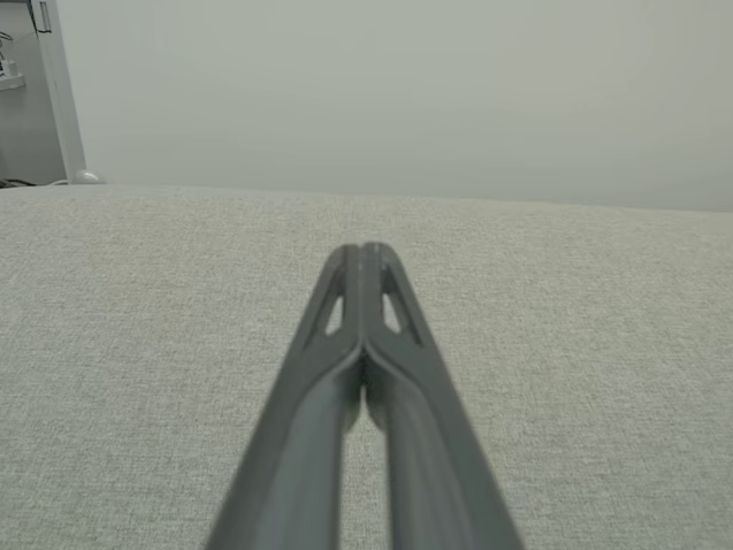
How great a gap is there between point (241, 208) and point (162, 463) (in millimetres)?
232

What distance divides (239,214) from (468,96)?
353 mm

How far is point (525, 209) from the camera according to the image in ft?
1.574

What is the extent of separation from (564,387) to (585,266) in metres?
0.125

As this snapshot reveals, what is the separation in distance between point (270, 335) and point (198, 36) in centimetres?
44.5

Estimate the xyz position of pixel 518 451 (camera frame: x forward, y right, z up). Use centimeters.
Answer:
(26.6, 6.9, -8.0)

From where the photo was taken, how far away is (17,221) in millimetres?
404

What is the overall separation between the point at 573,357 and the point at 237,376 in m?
0.181

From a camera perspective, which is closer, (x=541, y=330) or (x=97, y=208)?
(x=541, y=330)

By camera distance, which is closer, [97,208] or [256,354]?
[256,354]

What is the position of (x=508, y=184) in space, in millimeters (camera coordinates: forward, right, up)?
(720, 181, 117)

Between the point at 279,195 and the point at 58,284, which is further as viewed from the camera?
the point at 279,195

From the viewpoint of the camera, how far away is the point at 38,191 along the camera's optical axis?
1.492 feet

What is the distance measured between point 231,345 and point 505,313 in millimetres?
160

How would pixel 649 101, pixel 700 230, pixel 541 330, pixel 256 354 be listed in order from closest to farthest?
pixel 256 354 < pixel 541 330 < pixel 700 230 < pixel 649 101

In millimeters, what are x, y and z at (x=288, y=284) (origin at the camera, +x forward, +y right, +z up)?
(349, -49, -6)

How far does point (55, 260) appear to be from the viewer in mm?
358

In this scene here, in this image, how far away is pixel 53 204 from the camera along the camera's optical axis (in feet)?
1.406

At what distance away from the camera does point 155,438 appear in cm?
25.5

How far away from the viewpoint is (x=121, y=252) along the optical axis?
0.370m

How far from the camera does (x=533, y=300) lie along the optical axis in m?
0.353

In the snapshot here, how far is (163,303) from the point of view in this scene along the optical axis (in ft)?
1.071

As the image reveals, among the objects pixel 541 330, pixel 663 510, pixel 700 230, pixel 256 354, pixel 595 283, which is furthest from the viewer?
pixel 700 230
